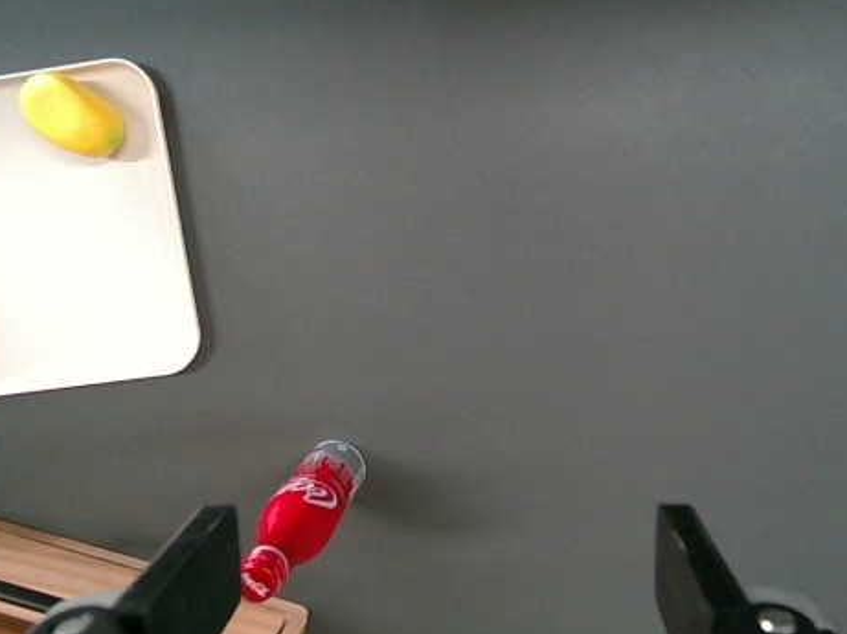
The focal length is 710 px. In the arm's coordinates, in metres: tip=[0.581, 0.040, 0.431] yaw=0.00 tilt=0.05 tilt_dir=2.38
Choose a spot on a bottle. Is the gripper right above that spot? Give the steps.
Bottle: pixel (302, 513)
Spot straight below the gripper: (495, 288)
Offset right in the picture ≈ -0.138 m
Offset up in the picture ≈ -0.147 m
Picture right, in the arm's axes = (cos(yaw), sin(yaw)) = (cos(0.00), sin(0.00)) = (1.000, 0.000)
Picture up, in the arm's axes = (-sin(yaw), cos(yaw)) = (0.000, 1.000)
Move = offset right · picture right + offset up · picture up = -0.138 · (1.000, 0.000) + (-0.147) · (0.000, 1.000) = (-0.138, -0.147) m
New position = tip + move = (0.581, 0.040) + (-0.138, -0.147) = (0.443, -0.107) m
Distance to move = √((-0.138)² + (-0.147)²) = 0.202 m
Lined up (within 0.02 m)? 0.202 ≥ 0.02, so no
